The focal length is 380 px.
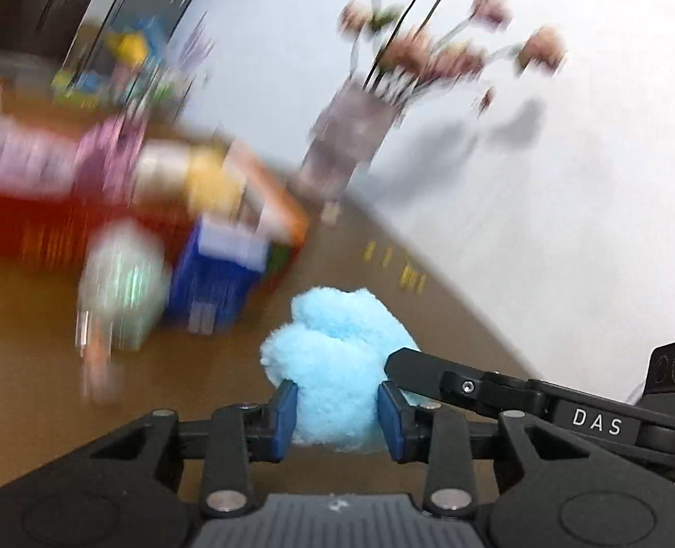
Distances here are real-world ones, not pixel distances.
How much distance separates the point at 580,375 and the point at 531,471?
653 mm

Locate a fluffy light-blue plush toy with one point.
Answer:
(336, 342)

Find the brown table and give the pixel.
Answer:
[8,362]

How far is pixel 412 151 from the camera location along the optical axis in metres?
0.847

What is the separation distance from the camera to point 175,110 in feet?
6.057

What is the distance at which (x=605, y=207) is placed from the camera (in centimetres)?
55.2

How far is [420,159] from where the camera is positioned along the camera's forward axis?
831 mm

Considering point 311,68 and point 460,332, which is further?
point 311,68

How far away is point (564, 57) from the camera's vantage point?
0.594 meters

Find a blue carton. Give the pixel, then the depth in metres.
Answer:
(213, 280), 0.255 metres

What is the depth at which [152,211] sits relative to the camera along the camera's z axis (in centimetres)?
24.2

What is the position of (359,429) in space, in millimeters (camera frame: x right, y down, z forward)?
(8, 55, 127)

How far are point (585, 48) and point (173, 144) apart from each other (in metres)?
0.780

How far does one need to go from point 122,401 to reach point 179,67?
7.963ft

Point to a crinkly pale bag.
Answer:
(120, 280)

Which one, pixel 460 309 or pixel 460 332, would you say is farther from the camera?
pixel 460 309

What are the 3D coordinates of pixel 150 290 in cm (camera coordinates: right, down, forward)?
(-11.8, 0.9, 22.2)

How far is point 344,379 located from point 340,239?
482 mm

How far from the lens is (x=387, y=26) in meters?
0.517

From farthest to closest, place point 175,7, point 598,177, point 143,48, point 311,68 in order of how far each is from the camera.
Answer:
point 175,7, point 143,48, point 311,68, point 598,177

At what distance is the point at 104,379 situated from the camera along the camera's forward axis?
0.186 metres
